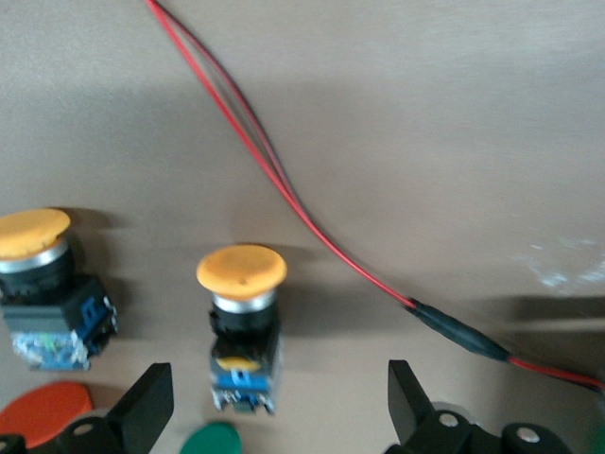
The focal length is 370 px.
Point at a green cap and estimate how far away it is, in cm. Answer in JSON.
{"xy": [217, 437], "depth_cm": 22.3}
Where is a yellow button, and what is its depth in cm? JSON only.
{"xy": [242, 271], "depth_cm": 16.0}
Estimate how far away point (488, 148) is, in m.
0.154
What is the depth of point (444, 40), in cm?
13.9
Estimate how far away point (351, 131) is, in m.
0.155
